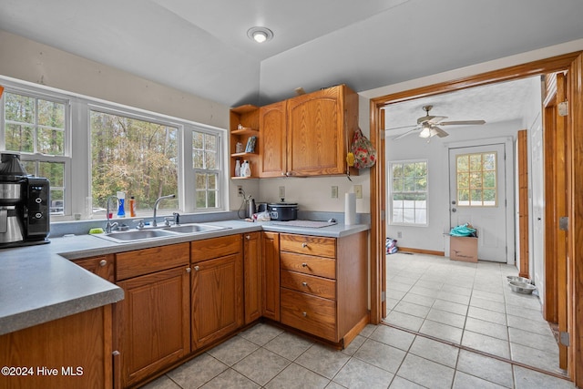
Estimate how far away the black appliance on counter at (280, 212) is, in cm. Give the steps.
Opposite edges: (267, 209), (298, 210)
True span ≈ 31.6 cm
Span in the image = √((298 - 267)² + (210 - 209)²) = 31 px
Focal length ≈ 270 px
Distance from the camera = focal length × true span / span in the image = 270 × 31.6 / 31 = 275.2 cm
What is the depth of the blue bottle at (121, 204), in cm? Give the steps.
Opposite edges: (121, 191), (121, 217)
True span ≈ 21.8 cm
Span in the image = 217 - 191 = 26 px
Distance from the camera = focal length × true span / span in the image = 270 × 21.8 / 26 = 226.4 cm
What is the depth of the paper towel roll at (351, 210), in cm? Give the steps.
Opposite edges: (350, 192), (350, 225)
True span ≈ 29.5 cm
Span in the image = 225 - 192 = 33 px
Distance from the camera = focal length × true span / span in the image = 270 × 29.5 / 33 = 241.4 cm
